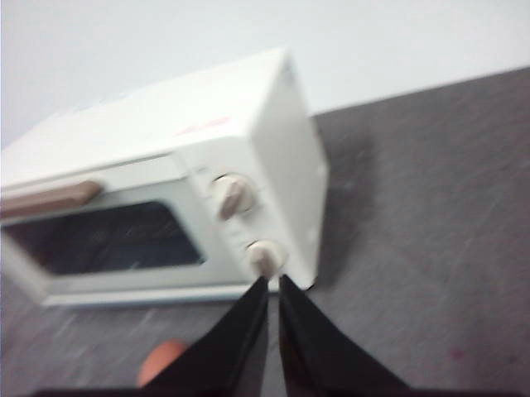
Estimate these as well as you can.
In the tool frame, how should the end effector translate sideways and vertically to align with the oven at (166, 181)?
87 mm left / 27 mm down

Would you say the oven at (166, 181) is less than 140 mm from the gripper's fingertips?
no

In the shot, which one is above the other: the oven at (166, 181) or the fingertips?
the oven at (166, 181)

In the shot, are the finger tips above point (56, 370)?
yes

